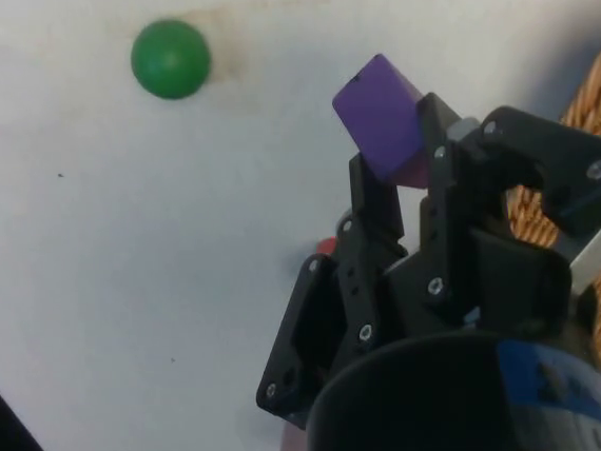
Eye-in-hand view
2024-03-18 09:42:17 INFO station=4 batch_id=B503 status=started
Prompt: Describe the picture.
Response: A black robotic gripper holds a purple block above a pale surface, with a green round object at the upper left and woven wicker at the right.

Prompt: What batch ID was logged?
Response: B503

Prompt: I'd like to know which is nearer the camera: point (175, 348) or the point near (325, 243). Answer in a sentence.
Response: Looking at point (175, 348) and the point near (325, 243), what sits nearer the lens is the point near (325, 243).

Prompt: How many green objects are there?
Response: There is one green object.

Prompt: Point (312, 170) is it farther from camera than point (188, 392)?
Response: no

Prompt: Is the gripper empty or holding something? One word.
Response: Holding

